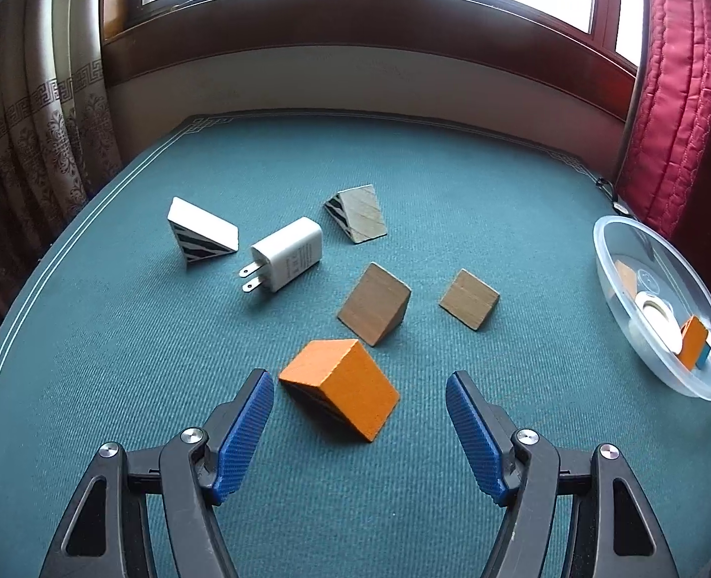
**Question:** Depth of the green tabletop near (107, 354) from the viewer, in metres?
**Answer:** I'd estimate 0.148 m.

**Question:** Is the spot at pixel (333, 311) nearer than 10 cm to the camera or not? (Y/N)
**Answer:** N

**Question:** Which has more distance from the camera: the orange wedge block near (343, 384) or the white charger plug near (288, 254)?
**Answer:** The white charger plug is deeper.

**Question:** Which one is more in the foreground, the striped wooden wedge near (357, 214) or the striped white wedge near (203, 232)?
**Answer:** Going with the striped white wedge.

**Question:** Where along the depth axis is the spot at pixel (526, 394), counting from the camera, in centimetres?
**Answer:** Roughly 15.1 cm from the viewpoint.

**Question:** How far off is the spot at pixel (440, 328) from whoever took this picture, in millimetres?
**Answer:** It's roughly 181 mm from the lens.

